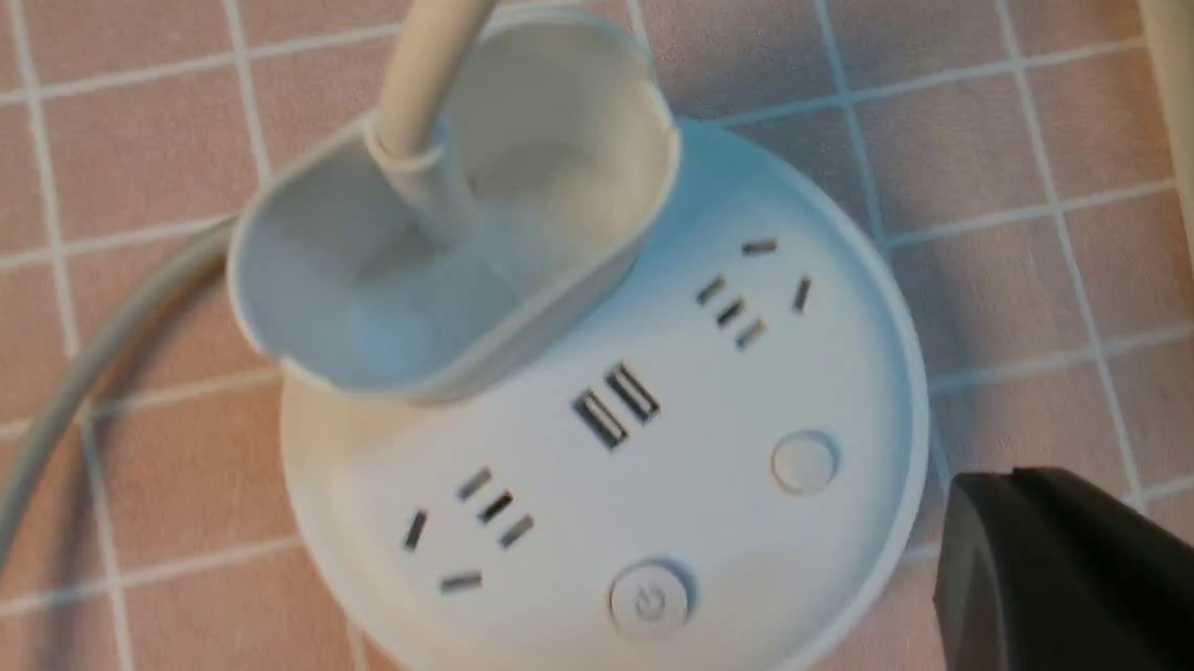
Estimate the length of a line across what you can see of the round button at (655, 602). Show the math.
True span ≈ 1.5 cm
Edges: (611, 602), (689, 602)
Span in pixels = 689 − 611 = 78 px
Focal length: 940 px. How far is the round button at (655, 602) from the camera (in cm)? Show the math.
Depth = focal length × true span ÷ span in pixels = 940 × 1.5 ÷ 78 = 18.1 cm
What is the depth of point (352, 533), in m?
0.18
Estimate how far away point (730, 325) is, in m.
0.19
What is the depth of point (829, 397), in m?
0.19
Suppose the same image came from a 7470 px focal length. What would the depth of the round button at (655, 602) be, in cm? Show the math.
Depth = focal length × true span ÷ span in pixels = 7470 × 1.5 ÷ 78 = 143.7 cm
